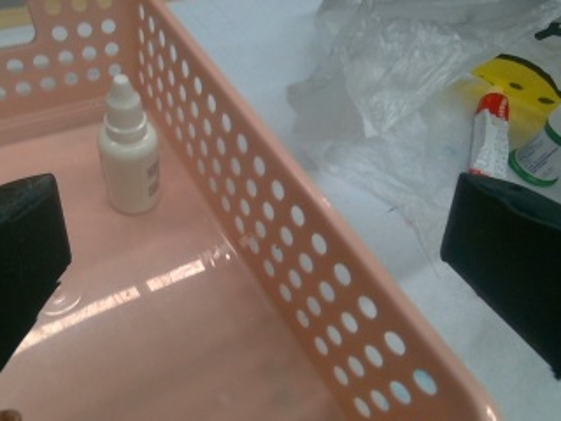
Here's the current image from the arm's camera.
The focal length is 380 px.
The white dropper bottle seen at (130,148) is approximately 2.9cm in width.
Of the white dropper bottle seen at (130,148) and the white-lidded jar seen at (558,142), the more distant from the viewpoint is the white-lidded jar.
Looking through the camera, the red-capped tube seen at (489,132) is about 30.2cm away.
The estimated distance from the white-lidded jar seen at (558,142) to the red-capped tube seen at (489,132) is 4.5cm.
